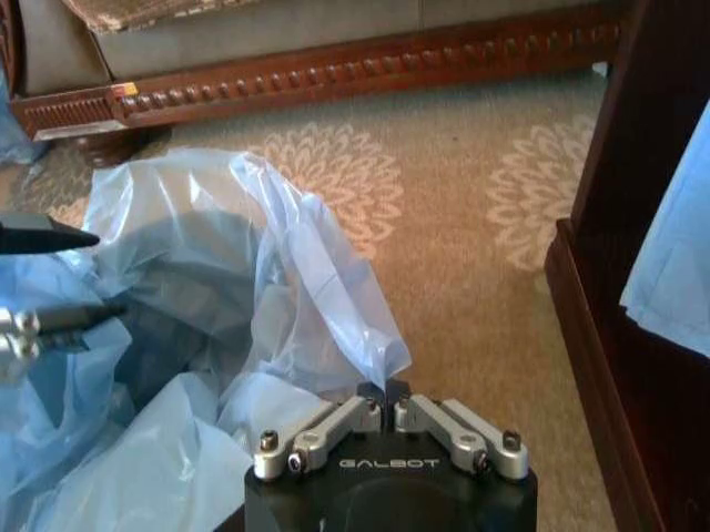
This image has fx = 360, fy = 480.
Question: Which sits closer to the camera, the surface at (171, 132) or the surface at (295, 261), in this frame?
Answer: surface at (295, 261)

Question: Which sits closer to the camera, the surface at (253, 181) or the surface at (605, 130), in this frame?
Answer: surface at (253, 181)

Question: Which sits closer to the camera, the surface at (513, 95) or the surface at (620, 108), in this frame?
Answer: surface at (620, 108)

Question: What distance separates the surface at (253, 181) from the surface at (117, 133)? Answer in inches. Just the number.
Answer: 33.9

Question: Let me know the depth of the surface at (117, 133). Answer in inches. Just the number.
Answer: 35.8

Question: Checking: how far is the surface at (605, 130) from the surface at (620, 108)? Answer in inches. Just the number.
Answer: 1.0

